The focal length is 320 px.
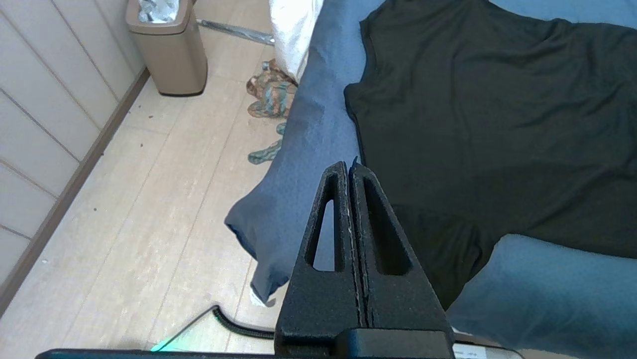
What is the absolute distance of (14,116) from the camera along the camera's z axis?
0.631 m

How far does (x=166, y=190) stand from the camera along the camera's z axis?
0.932 metres

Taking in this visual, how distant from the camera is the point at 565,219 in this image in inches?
15.70

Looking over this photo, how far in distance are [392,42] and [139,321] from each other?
32.90 inches

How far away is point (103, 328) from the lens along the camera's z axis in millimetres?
771

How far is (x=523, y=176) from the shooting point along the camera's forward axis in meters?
0.412

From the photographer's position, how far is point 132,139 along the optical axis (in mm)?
983

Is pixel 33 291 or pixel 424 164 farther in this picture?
pixel 33 291

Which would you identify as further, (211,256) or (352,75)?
(211,256)

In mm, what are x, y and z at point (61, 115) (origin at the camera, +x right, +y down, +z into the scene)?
(-604, -158, 748)

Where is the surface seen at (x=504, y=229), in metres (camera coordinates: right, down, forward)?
(0.230, 0.057, 0.403)

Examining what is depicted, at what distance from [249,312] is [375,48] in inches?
26.74

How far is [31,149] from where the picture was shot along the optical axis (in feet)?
2.274

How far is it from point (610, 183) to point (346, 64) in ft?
1.253

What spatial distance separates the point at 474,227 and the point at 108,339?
0.845 meters

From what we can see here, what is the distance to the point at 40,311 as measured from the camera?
30.30 inches

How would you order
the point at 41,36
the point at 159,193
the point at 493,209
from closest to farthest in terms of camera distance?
1. the point at 493,209
2. the point at 41,36
3. the point at 159,193

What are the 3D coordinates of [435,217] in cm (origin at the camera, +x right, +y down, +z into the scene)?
(14.4, 4.2, 40.5)

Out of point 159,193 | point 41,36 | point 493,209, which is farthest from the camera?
point 159,193

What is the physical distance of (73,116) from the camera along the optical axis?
0.788m

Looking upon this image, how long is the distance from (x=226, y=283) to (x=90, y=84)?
2.021 feet

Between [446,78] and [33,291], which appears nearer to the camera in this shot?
[446,78]

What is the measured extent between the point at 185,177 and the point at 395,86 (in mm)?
707
